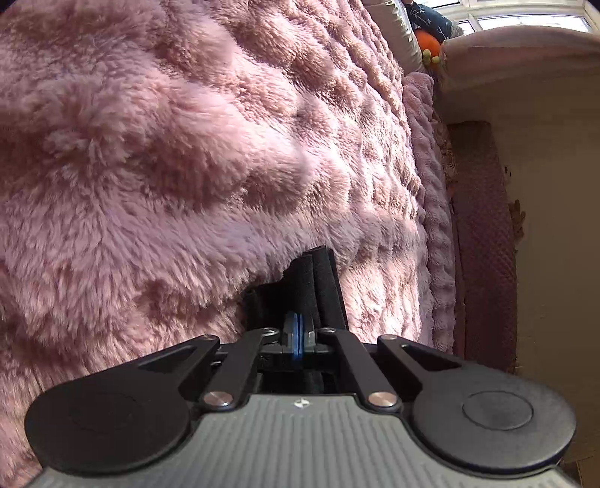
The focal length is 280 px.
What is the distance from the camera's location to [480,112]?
1.458m

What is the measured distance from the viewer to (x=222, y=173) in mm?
132

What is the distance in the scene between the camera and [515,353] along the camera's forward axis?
1506 mm

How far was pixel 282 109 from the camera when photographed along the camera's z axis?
183mm

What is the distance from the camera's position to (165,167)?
0.348ft

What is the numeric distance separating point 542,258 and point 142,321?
7.851ft

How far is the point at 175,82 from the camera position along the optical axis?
10.5 centimetres

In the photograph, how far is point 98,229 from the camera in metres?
0.080

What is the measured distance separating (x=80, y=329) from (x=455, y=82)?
1.583 m

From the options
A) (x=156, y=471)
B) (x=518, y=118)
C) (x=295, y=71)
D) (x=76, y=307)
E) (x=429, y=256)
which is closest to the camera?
(x=156, y=471)

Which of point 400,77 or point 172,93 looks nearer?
point 172,93

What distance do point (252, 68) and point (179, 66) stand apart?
0.223 ft

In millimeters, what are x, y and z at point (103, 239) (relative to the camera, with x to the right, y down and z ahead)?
(-70, -4, 82)

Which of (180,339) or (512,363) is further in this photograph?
(512,363)

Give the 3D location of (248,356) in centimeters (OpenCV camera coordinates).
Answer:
(-1.7, 3.3, 8.4)

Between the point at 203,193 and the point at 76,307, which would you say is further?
the point at 203,193

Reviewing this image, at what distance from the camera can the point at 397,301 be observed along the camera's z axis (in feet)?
1.166

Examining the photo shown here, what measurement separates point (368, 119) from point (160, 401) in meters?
0.377

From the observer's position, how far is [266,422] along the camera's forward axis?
53 mm

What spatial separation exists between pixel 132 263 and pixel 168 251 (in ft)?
0.060

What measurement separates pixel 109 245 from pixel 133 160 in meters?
0.035

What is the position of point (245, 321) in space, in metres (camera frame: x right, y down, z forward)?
(-0.030, 0.037, 0.144)

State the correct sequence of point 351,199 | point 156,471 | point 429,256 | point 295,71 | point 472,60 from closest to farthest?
point 156,471 → point 295,71 → point 351,199 → point 429,256 → point 472,60
